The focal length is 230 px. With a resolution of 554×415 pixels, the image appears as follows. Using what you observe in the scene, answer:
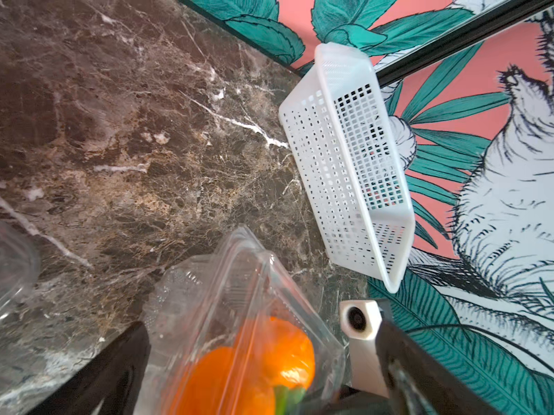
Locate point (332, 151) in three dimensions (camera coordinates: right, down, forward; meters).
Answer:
(0.074, -0.072, 0.322)

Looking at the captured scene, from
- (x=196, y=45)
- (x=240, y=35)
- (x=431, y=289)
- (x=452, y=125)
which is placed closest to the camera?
(x=196, y=45)

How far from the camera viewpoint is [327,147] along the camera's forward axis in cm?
32.6

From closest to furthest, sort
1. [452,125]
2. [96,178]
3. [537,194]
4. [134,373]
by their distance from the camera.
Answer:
[134,373]
[96,178]
[537,194]
[452,125]

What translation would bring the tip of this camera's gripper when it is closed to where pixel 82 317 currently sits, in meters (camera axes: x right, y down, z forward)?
(-0.135, 0.028, 0.066)

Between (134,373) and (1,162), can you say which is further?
(1,162)

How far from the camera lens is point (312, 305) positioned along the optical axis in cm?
37.6

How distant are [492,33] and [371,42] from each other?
21.7 cm

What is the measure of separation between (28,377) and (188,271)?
121 millimetres

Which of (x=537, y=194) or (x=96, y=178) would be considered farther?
(x=537, y=194)

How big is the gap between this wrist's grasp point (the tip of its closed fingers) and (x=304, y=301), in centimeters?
27.7

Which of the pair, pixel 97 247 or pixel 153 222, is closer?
pixel 97 247

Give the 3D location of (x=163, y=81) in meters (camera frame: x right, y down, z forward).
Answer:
(-0.121, -0.126, 0.237)

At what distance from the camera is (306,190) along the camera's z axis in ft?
1.320

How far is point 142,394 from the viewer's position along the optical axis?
18.3 cm

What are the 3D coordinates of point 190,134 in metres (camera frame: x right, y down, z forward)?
(-0.097, -0.077, 0.253)

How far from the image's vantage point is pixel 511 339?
0.472 metres

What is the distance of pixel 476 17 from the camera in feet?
1.499

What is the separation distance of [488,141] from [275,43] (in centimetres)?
44.6

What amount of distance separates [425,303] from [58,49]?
714mm

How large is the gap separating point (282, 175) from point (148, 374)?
28.0 cm

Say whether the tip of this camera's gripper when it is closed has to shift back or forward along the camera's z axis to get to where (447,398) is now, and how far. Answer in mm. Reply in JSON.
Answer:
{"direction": "back", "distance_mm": 30}

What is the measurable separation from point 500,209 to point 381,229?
209mm

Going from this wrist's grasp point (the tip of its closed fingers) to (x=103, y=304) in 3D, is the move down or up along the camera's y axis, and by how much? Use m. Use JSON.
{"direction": "down", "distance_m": 0.022}

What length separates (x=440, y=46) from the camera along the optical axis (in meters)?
0.497

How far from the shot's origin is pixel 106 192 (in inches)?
7.22

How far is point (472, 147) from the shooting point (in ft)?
1.622
